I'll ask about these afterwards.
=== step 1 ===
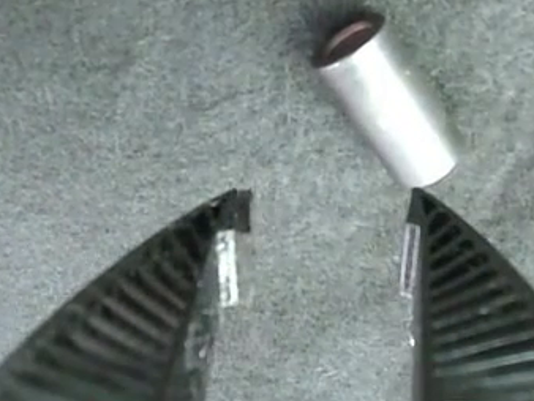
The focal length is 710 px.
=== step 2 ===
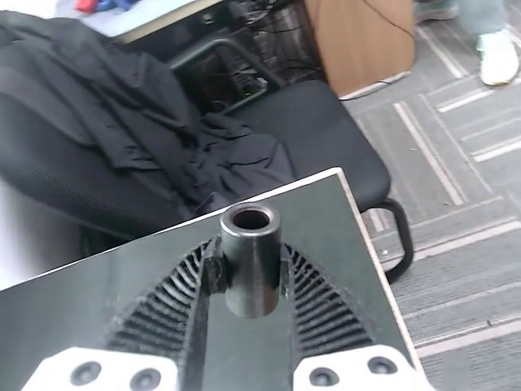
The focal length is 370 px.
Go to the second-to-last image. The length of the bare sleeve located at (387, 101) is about 0.039 m.
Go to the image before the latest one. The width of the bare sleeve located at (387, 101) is 0.017 m.
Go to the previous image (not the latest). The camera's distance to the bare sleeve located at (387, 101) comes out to 0.146 m.
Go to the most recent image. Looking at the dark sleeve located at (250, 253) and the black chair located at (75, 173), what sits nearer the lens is the dark sleeve.
